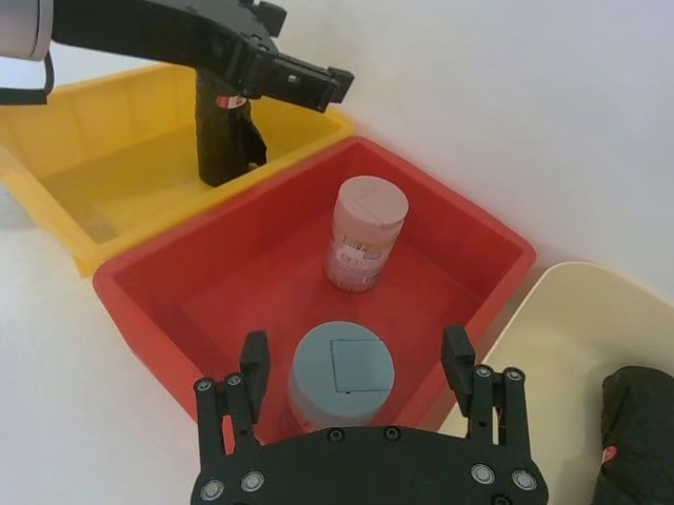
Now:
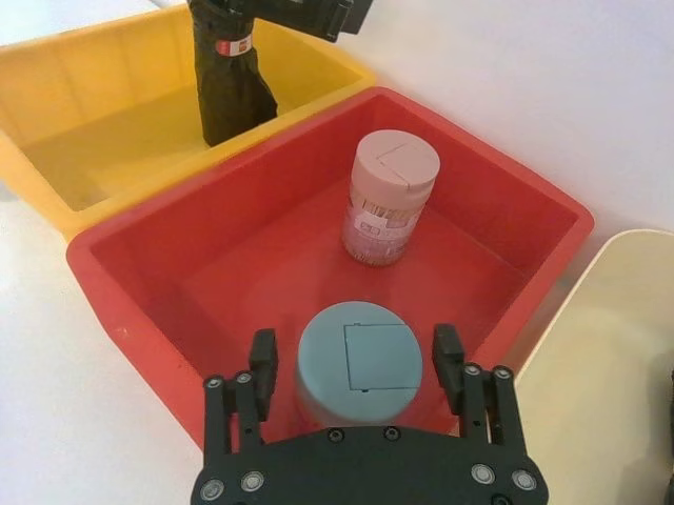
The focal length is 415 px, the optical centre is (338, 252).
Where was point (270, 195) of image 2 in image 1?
[261, 229]
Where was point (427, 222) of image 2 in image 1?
[398, 253]
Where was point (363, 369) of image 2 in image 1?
[347, 376]
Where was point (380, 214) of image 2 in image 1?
[358, 247]
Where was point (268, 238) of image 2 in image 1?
[258, 266]
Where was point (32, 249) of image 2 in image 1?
[43, 276]
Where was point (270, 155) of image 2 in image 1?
[263, 195]
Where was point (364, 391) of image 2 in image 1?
[348, 393]
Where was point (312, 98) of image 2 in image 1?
[297, 141]
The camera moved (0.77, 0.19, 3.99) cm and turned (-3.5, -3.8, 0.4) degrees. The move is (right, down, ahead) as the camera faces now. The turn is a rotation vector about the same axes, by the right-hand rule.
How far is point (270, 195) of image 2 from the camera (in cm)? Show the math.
Match in image 1: (261, 229)
Lens distortion: small
Corrected for the turn = (261, 229) rotated by (3.5, 3.8, -0.4) degrees = (289, 204)
Shift in x = 289 - 270 = 19 px
Pixels from centre = 289 - 338 = -49 px
Depth = (focal length * move right - pixels from centre * move ahead) / shift = (415 * 0.77 - (-49) * 3.99) / 19 = (319.55 - (-195.51)) / 19 = 515.06 / 19 = 27.1 cm
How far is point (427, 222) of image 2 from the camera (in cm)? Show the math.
Match in image 1: (398, 253)
Lens distortion: small
Corrected for the turn = (398, 253) rotated by (3.5, 3.8, -0.4) degrees = (426, 227)
Shift in y = 227 - 222 = 5 px, too small to triangulate
Depth ~ 31.9 cm
